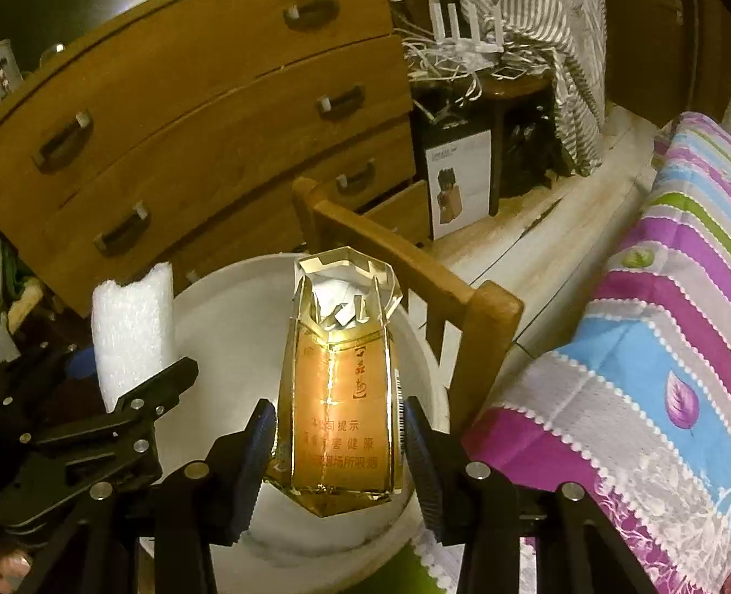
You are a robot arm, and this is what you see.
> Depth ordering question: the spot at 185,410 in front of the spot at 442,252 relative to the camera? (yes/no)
yes
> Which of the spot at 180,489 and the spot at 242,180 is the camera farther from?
the spot at 242,180
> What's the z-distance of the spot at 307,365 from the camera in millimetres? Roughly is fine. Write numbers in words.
one hundred thirty-one millimetres
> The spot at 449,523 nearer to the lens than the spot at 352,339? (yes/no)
yes
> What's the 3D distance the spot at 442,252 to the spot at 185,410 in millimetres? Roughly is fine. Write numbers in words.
eight hundred thirty millimetres
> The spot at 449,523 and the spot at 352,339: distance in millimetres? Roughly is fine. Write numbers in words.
ninety millimetres
